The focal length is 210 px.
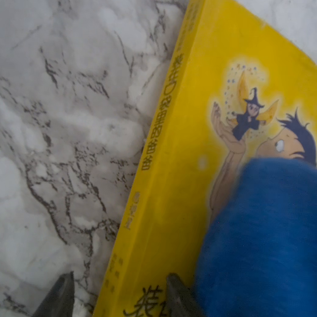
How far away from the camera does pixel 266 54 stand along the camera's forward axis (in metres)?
0.132

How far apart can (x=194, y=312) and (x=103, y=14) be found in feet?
0.405

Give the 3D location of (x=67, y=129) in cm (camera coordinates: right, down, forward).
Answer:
(-4.2, -1.2, 8.8)

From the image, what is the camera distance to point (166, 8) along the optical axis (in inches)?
4.67

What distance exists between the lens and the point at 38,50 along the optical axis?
0.081m

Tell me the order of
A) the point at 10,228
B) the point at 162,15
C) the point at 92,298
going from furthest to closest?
the point at 162,15 > the point at 92,298 > the point at 10,228

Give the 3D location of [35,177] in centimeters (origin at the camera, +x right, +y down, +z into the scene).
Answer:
(-5.4, 0.8, 8.1)

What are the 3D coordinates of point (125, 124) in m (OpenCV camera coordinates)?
(-0.018, -0.016, 0.105)

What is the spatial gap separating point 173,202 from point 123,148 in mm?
35

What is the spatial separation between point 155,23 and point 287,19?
120 millimetres

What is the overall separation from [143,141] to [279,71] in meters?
0.089

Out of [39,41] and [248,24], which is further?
[248,24]

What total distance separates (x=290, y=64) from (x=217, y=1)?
5.9cm

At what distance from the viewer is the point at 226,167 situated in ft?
0.379

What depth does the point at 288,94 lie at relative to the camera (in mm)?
141

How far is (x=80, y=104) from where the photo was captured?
9.2 centimetres

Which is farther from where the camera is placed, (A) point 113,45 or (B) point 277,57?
(B) point 277,57

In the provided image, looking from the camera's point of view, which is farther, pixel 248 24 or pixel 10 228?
pixel 248 24

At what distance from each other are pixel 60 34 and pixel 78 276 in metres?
0.106

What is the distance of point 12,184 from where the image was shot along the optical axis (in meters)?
0.075

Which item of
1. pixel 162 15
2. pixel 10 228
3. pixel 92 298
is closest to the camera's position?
pixel 10 228

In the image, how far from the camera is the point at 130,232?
0.090 meters

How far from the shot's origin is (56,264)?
8.6cm
